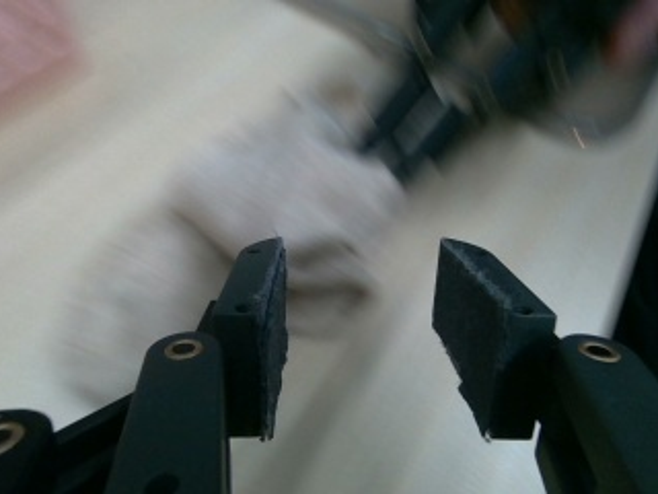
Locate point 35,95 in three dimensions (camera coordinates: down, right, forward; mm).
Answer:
(-68, -132, 198)

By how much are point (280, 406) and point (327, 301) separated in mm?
39

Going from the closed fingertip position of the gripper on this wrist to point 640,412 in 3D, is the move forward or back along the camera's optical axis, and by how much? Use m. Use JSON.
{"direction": "back", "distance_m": 0.058}

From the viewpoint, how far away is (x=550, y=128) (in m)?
0.215

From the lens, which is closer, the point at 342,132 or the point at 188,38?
the point at 342,132

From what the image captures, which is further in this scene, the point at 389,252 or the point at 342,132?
the point at 342,132

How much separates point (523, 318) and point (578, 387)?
13mm

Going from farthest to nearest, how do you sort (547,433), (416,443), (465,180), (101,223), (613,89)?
1. (613,89)
2. (465,180)
3. (101,223)
4. (416,443)
5. (547,433)

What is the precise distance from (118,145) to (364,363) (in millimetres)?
136

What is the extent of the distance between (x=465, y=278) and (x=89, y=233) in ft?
0.463

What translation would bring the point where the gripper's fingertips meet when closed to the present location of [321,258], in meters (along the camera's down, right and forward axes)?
(-0.003, -0.011, 0.053)

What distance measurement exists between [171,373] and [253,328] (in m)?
0.015

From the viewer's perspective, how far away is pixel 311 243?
167 millimetres

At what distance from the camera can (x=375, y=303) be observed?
6.35 inches

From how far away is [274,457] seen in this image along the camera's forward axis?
0.435 feet

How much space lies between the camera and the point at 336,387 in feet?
0.475

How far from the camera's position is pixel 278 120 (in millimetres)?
202

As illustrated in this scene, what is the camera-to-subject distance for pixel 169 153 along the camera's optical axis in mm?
188

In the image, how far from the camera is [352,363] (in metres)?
0.149

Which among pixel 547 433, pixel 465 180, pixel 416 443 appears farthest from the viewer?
pixel 465 180

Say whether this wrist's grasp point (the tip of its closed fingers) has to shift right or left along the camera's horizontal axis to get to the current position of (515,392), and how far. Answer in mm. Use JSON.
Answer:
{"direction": "right", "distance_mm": 23}

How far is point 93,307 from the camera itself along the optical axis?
15.1 cm

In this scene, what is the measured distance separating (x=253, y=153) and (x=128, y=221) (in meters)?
0.057

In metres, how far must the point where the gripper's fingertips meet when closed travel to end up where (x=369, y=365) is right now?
0.049

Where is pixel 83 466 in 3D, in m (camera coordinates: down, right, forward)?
(0.030, -0.034, 0.060)

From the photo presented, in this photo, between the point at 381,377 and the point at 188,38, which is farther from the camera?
the point at 188,38

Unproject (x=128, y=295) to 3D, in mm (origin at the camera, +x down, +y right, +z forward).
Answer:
(17, -70, 155)
